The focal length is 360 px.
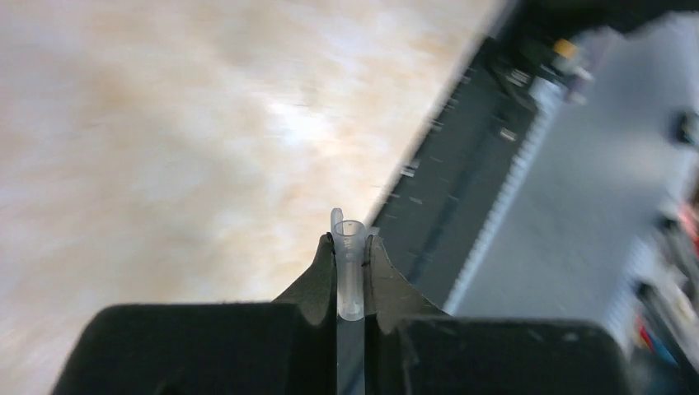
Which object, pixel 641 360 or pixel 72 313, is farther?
pixel 641 360

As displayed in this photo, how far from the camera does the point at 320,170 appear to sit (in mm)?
243

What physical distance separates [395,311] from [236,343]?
4.8 cm

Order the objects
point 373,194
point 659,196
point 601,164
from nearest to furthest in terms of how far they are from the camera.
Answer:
1. point 373,194
2. point 601,164
3. point 659,196

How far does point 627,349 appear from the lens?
58.0cm

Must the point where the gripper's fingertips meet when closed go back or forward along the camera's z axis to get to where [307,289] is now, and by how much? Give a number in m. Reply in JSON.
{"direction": "back", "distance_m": 0.059}

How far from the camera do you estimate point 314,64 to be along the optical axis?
23.1 centimetres

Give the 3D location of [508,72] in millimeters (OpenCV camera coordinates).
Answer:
(142, -116, 329)

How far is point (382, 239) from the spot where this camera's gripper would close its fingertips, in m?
0.13

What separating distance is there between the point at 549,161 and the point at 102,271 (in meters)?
0.41

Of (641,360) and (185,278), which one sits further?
(641,360)

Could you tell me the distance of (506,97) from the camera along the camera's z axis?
1.105 ft

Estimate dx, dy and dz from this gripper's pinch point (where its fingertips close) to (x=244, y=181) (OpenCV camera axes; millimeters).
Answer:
(-67, -29, 67)

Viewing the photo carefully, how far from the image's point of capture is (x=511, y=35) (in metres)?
0.33

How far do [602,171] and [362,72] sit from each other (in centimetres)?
39.0

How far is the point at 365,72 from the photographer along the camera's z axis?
0.830 ft

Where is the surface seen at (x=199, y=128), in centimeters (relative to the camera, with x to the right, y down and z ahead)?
(-8.7, -3.9, 19.9)

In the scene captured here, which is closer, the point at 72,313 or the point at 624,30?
the point at 72,313

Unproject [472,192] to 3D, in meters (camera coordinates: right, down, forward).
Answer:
(0.108, -0.005, 0.326)

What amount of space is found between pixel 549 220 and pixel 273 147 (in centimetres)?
33.4

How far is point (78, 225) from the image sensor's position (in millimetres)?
174

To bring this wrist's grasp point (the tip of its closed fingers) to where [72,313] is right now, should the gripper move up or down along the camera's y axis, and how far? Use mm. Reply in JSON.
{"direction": "down", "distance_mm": 39}

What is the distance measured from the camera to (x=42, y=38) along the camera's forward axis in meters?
0.16

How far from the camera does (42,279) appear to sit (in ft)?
0.55

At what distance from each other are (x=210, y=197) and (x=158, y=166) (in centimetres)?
3.2

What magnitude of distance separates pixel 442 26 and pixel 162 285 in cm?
27.4

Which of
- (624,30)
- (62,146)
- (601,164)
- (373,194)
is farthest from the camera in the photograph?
(601,164)
